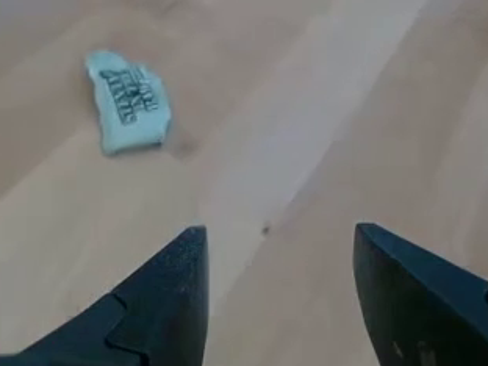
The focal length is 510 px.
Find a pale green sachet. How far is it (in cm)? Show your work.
Pixel: (130, 97)
Edge pixels: (95, 104), (164, 91)
Span in pixels = √((164 - 95)² + (104 - 91)²) = 70 px
Physical span ≈ 3.1 cm
Depth = focal length · physical span / span in pixels = 510 · 3.1 / 70 = 22.6 cm
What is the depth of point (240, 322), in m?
0.183
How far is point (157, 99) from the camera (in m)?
0.226
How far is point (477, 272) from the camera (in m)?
0.208
